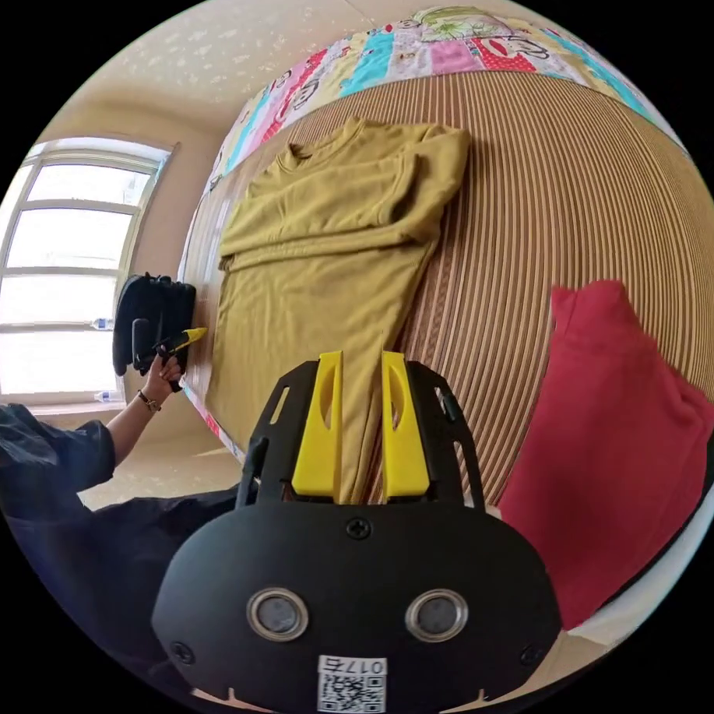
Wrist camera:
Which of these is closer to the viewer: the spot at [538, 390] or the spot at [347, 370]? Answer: That's the spot at [538, 390].
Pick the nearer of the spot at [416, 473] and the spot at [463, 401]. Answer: That's the spot at [416, 473].
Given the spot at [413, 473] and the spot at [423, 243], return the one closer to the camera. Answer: The spot at [413, 473].
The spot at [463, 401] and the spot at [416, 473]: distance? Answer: 0.193 m or so.
